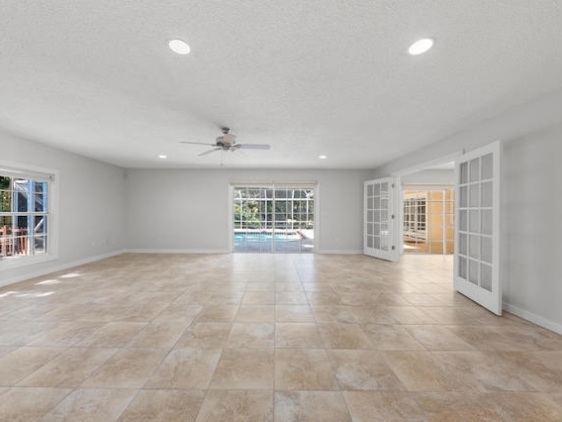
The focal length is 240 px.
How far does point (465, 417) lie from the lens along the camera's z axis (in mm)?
1442

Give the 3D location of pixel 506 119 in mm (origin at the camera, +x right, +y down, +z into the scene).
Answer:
(2756, -1125, 2997)

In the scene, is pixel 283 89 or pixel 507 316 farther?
pixel 507 316

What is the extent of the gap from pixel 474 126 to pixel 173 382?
4.61 m

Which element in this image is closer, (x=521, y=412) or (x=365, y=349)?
(x=521, y=412)

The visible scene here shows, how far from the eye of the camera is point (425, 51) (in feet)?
6.05

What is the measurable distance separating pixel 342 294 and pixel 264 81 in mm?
2980

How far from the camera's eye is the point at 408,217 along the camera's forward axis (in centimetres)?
862

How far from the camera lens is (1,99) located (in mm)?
2524

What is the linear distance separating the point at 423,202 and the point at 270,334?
781cm

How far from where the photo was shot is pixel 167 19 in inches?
58.7

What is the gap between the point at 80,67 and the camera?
6.49 feet

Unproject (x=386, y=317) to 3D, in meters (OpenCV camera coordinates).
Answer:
(1.22, 1.23, 2.79)

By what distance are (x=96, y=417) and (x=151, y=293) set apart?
2239 millimetres

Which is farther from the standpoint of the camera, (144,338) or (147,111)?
(147,111)

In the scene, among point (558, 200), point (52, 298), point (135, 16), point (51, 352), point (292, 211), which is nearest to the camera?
point (135, 16)

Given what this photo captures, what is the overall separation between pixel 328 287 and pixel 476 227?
221cm

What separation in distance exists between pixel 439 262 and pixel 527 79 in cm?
484

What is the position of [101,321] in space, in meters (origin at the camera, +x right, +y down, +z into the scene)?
(-1.98, 1.21, 2.54)

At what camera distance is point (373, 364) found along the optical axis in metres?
1.93

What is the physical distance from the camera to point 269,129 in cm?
355

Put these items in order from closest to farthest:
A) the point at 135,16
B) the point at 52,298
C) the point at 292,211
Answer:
1. the point at 135,16
2. the point at 52,298
3. the point at 292,211

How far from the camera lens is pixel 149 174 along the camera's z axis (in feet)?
22.2
